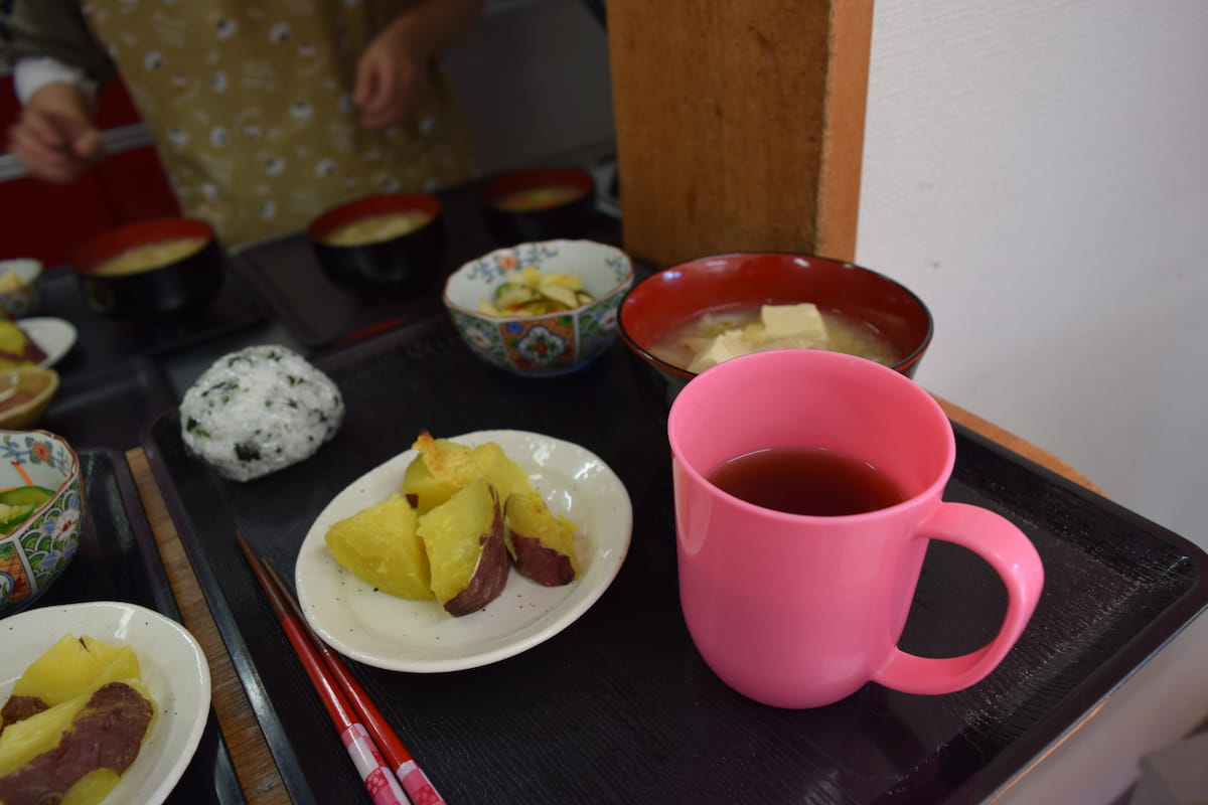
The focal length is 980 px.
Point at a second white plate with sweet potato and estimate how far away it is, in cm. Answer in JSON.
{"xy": [505, 615], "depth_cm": 32.8}
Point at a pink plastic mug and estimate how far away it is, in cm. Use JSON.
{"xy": [823, 567], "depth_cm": 25.9}
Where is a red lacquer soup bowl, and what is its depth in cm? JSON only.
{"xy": [772, 289], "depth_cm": 40.3}
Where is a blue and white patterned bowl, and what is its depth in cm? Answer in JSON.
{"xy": [548, 330], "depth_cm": 42.8}
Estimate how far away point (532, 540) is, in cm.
33.5
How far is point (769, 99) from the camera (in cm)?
41.0
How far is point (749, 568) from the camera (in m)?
0.268
